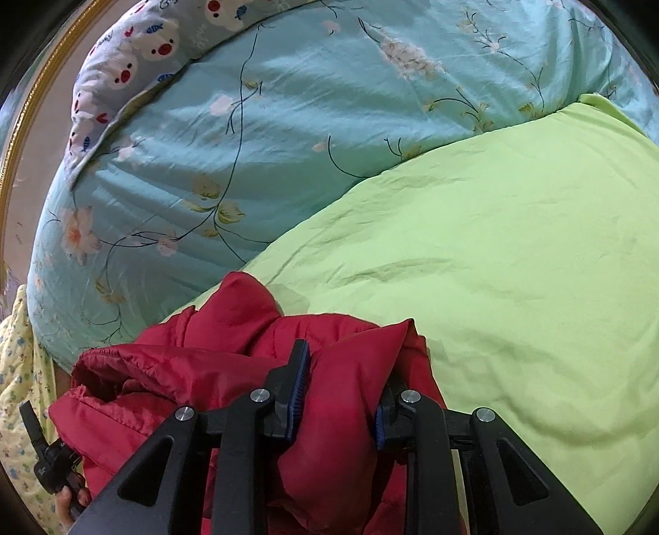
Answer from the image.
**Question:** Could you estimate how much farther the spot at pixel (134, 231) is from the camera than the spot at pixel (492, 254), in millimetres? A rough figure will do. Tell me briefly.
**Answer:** Estimated 92 millimeters.

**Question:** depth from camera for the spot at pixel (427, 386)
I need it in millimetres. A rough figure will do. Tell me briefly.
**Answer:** Maybe 120 millimeters.

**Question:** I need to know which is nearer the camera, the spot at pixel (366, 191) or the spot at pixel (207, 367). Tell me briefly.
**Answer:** the spot at pixel (207, 367)

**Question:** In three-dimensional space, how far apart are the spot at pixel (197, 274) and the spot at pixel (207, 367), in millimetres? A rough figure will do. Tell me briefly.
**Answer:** ~238 millimeters

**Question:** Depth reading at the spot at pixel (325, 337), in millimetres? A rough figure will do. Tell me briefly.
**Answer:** Approximately 195 millimeters.

